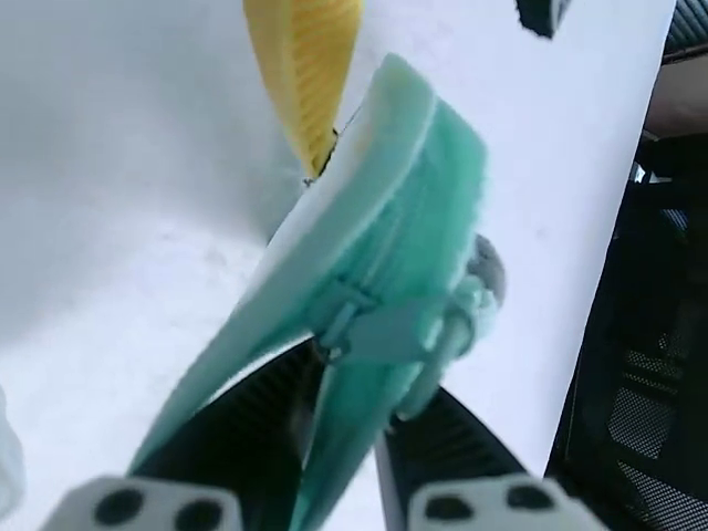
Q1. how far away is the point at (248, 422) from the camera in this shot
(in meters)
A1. Roughly 0.097 m from the viewpoint.

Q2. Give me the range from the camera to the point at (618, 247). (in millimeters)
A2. Depth: 704 mm.

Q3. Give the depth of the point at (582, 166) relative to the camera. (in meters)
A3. 0.470 m from the camera.

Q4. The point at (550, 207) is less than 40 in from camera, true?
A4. yes

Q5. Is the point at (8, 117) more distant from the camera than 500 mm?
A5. no

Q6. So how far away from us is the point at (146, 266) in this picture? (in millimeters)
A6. 256 mm, roughly.

